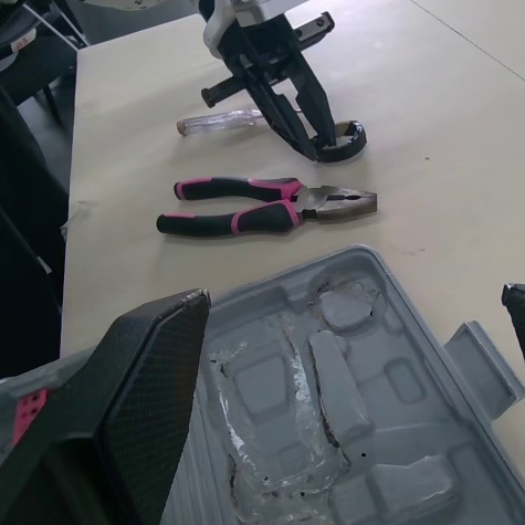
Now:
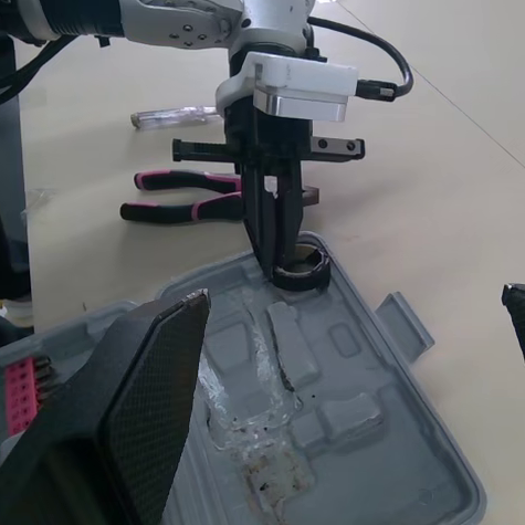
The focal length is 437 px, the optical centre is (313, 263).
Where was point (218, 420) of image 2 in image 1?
[245, 478]
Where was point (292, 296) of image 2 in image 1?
[340, 323]
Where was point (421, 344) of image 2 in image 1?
[508, 394]
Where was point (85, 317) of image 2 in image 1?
hidden
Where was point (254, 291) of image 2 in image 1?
[296, 316]
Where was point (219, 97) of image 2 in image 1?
moved
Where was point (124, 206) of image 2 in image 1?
[160, 217]
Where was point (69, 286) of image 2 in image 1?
[99, 307]
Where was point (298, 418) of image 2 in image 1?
[344, 482]
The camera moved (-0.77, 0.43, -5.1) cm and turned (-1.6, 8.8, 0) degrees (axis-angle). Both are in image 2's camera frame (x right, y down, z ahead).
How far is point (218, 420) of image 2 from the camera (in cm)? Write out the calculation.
Same point in image 1: (245, 478)
Lens distortion: small
Without the rotation = (245, 478) rotated by (1.6, -8.8, 0) degrees = (175, 471)
Parallax in y = 471 - 420 = 51 px
Pixels from centre = 471 - 263 = 208 px
Depth = (focal length * move down - pixels from centre * move ahead) / parallax = (437 * 0.43 - 208 * (-5.1)) / 51 = (187.91 - (-1060.8)) / 51 = 1248.71 / 51 = 24.5 cm
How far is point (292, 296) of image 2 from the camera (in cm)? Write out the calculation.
Same point in image 1: (340, 323)
Lens distortion: small
Without the rotation = (340, 323) rotated by (1.6, -8.8, 0) degrees = (273, 311)
Parallax in x = 273 - 292 = -19 px
Pixels from centre = 273 - 313 = -40 px
Depth = (focal length * move right - pixels from centre * move ahead) / parallax = (437 * (-0.77) - (-40) * (-5.1)) / (-19) = (-336.49 - 204) / (-19) = -540.49 / (-19) = 28.4 cm
